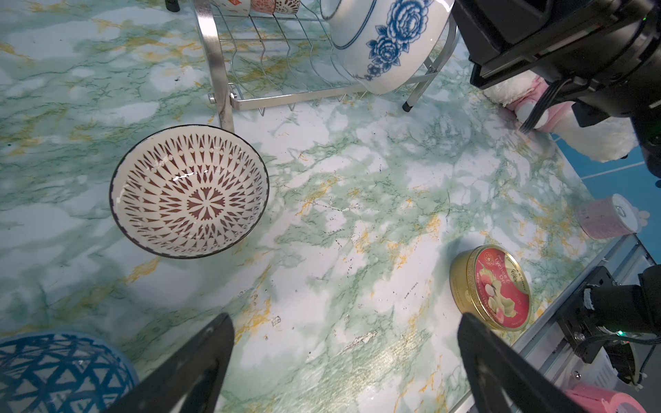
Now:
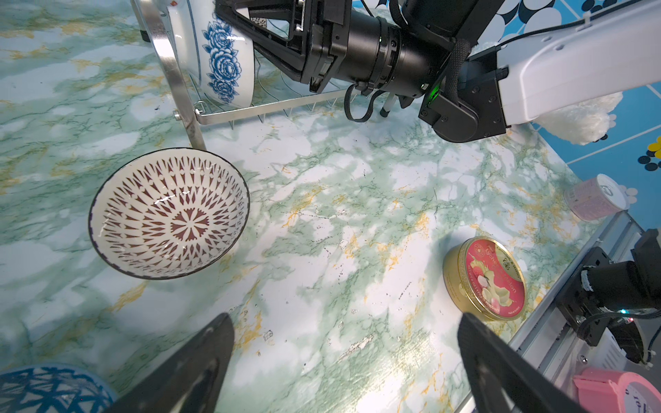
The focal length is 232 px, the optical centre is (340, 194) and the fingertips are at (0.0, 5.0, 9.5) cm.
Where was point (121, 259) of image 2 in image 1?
[140, 234]
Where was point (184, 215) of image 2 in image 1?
[200, 194]
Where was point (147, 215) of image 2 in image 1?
[165, 190]
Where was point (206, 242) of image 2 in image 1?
[221, 223]
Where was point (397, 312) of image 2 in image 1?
[402, 311]
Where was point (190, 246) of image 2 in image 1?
[205, 226]
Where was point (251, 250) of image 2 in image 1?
[264, 235]
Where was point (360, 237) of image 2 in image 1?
[372, 233]
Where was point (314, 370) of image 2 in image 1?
[318, 359]
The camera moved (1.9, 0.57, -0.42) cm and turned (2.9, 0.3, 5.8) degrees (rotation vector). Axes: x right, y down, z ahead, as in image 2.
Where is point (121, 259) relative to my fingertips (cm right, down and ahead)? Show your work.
In image 1: (140, 234)
Lens distortion: small
Without the rotation = (140, 234) rotated by (-2.9, -0.3, -5.8) degrees = (141, 267)
Shift in x = 141 - 121 = 20 px
Pixels from centre = 141 - 340 = -199 px
Depth = (focal length · move right - pixels from centre · move ahead) / shift = (232 · 1.9 - (-199) · (-0.42)) / 20 = (440.8 - 83.58) / 20 = 357.22 / 20 = 17.9 cm
Right of the camera ≈ -17.1 cm
Down from the camera ≈ 4.8 cm
From the fingertips = (right, down, depth) - fingertips = (-17.1, 4.8, 17.9) - (0.0, 5.0, 9.5) = (-17.1, -0.2, 8.4) cm
Between the fingers? no
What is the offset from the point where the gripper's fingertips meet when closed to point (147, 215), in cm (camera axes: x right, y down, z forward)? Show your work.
In image 1: (165, 190)
Lens distortion: small
Without the rotation = (165, 190) rotated by (-2.9, -0.3, -5.8) degrees = (164, 220)
Shift in x = 164 - 147 = 17 px
Pixels from centre = 164 - 340 = -176 px
Depth = (focal length · move right - pixels from centre · move ahead) / shift = (232 · 1.9 - (-176) · (-0.42)) / 17 = (440.8 - 73.92) / 17 = 366.88 / 17 = 21.6 cm
Right of the camera ≈ -18.2 cm
Down from the camera ≈ 1.9 cm
From the fingertips = (right, down, depth) - fingertips = (-18.2, 1.9, 21.6) - (0.0, 5.0, 9.5) = (-18.2, -3.1, 12.1) cm
Between the fingers? no
